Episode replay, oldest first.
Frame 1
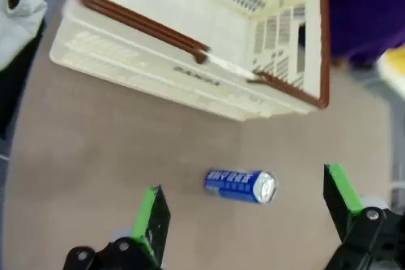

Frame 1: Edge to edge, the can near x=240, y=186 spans 47 mm.
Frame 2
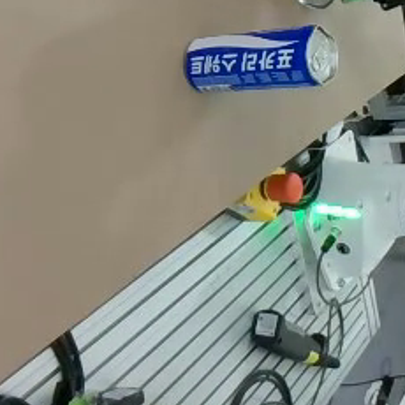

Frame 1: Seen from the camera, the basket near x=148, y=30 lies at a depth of 264 mm.
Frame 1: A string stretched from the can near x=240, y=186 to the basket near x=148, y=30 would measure 276 mm.
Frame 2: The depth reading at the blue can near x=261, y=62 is 527 mm.
